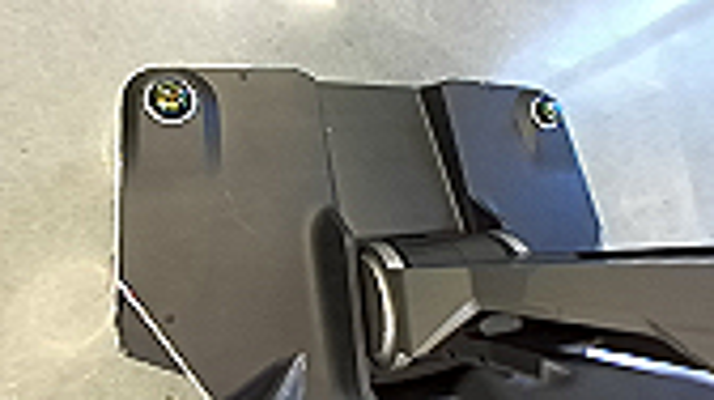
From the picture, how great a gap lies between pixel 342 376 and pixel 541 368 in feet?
0.655

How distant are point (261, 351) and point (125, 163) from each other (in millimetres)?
237

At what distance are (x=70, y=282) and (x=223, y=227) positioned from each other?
410 mm

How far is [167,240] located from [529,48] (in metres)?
1.052

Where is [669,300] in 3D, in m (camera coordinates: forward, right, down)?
(0.197, 0.160, 0.051)

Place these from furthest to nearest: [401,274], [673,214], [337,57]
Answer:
[673,214], [337,57], [401,274]

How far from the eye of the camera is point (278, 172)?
0.446 m

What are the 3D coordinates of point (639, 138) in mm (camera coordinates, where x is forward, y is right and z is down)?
(1137, 833, -181)

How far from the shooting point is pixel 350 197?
0.497 metres

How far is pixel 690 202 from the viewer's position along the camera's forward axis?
1143 mm

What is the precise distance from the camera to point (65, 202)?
643 millimetres

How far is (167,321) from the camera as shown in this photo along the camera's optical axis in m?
0.369

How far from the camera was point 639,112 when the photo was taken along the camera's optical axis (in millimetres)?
1160

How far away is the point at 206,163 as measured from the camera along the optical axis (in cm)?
42.5

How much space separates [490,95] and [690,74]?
117.7 centimetres

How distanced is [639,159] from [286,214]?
3.748ft

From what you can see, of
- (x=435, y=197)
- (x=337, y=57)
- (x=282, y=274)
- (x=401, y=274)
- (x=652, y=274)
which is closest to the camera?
(x=652, y=274)

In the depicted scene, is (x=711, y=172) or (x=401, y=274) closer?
(x=401, y=274)

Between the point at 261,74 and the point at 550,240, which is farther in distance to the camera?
the point at 550,240

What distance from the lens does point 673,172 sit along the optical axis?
114.2cm

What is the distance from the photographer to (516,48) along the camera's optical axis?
1049mm

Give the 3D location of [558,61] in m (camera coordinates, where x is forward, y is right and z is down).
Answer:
(1.092, 0.571, -0.390)

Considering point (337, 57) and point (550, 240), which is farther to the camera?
point (337, 57)
